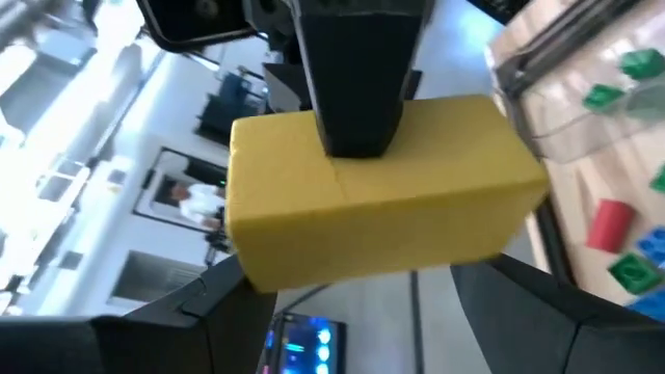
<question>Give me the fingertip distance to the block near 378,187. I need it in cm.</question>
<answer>4.6 centimeters</answer>
